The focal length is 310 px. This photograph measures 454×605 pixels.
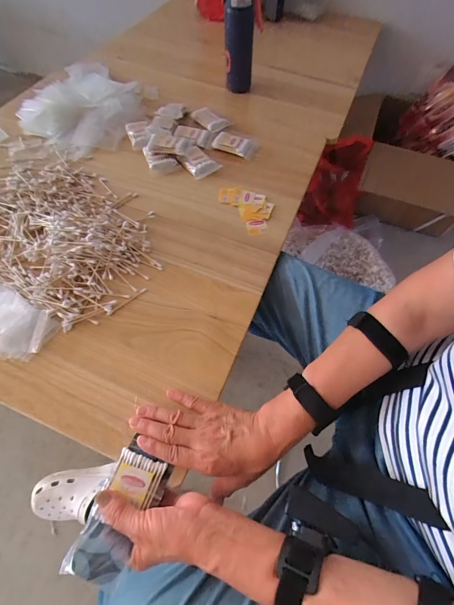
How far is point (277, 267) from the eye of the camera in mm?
539

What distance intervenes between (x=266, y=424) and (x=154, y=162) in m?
0.552

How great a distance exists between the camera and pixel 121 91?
29.26 inches

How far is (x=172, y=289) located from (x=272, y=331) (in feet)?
0.662

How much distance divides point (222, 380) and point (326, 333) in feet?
0.585

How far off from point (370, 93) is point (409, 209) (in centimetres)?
43.9

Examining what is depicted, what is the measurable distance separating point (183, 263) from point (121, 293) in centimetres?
11.5

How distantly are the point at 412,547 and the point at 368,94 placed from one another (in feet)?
4.091

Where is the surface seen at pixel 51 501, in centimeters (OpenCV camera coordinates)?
(-39.3, 44.7, 69.3)

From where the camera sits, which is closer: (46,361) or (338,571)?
(338,571)

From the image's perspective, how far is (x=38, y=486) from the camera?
0.704 meters

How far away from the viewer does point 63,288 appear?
0.481 m

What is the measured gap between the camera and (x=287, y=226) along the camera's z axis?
590 millimetres

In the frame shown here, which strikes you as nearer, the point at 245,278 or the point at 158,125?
the point at 245,278

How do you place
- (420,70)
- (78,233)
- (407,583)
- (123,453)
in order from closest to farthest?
(407,583) < (123,453) < (78,233) < (420,70)

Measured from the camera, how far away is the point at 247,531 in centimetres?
29.8

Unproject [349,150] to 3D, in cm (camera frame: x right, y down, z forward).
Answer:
(41.7, -52.0, 105.4)

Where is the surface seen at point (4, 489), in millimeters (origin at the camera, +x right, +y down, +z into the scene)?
(-574, 485, 799)

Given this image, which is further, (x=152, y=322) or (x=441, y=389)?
(x=152, y=322)

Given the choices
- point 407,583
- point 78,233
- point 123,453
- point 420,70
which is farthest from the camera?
point 420,70

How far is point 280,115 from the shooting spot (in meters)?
0.767

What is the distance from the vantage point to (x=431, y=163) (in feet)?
3.403

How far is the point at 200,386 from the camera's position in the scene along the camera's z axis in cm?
42.5
